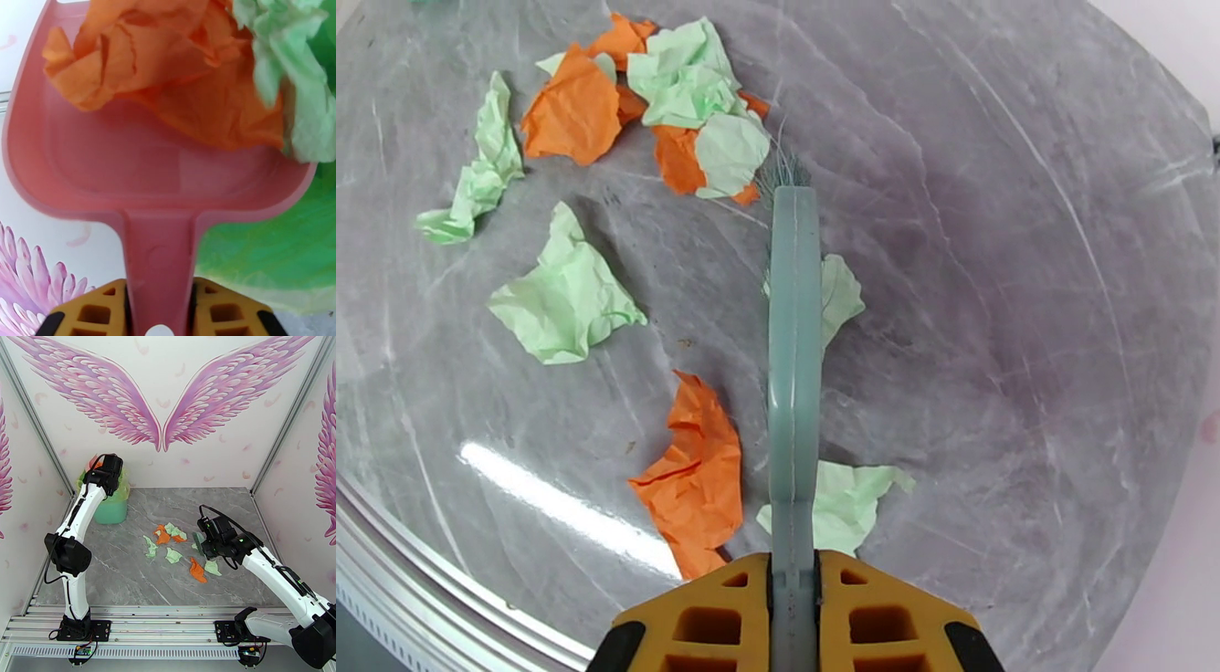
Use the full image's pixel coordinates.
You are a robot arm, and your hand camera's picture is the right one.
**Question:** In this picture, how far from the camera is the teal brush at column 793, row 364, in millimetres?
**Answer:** Roughly 81 millimetres

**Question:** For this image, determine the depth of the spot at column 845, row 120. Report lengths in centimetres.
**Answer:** Roughly 27 centimetres

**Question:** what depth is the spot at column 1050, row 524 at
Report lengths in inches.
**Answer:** Roughly 10 inches

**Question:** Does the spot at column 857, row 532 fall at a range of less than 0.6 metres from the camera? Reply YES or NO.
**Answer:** YES

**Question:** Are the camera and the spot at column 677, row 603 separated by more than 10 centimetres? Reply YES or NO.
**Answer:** NO

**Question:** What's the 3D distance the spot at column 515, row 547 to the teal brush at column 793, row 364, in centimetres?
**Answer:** Roughly 27 centimetres

